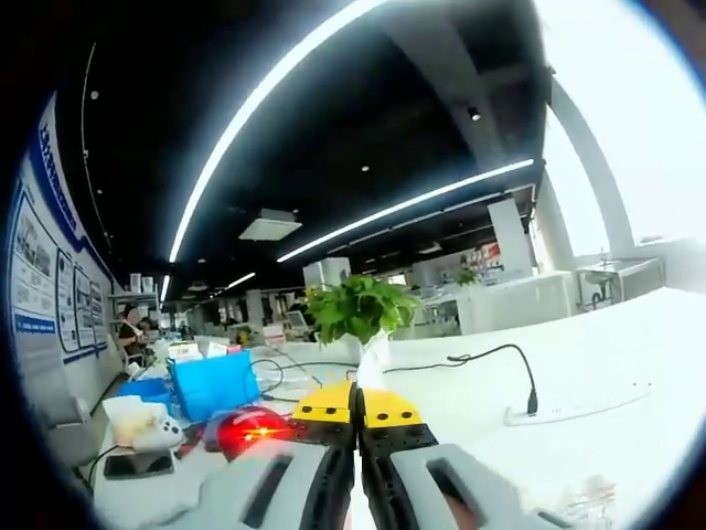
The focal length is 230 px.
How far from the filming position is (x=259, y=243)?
178.43 inches

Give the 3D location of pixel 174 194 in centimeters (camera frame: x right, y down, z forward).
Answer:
(-271.5, -109.1, 232.6)

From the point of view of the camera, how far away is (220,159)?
72.79 inches

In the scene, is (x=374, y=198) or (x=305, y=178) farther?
(x=374, y=198)

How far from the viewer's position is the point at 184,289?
495.8cm

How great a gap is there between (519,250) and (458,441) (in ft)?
16.990

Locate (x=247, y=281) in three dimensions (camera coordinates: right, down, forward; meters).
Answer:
(-2.920, 0.219, 5.193)

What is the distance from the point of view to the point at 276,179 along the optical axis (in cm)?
285.6

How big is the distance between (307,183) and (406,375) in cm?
313.1

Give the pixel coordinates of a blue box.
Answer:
(210, 381)

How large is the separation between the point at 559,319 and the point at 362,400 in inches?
34.03

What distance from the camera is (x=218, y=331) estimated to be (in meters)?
4.874

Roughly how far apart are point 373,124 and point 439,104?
773mm

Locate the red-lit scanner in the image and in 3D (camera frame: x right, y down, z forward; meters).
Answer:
(252, 428), at (-0.112, 0.153, 0.169)

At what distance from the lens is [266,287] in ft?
17.045

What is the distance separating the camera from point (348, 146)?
251.2cm

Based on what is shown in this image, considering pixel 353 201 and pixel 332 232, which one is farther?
pixel 332 232

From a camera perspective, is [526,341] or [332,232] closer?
[526,341]

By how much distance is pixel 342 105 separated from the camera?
187.3cm
